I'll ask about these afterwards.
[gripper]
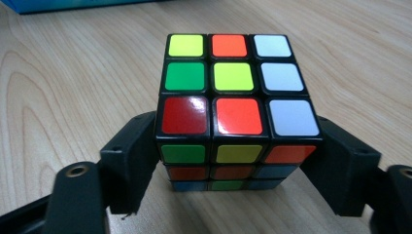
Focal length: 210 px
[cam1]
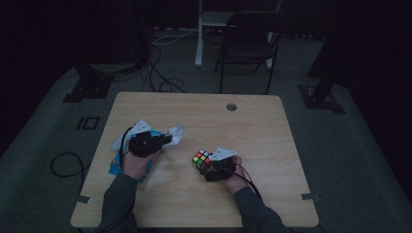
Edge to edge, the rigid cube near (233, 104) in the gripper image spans 4.7 cm.
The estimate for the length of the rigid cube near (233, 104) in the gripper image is 7.2 cm.
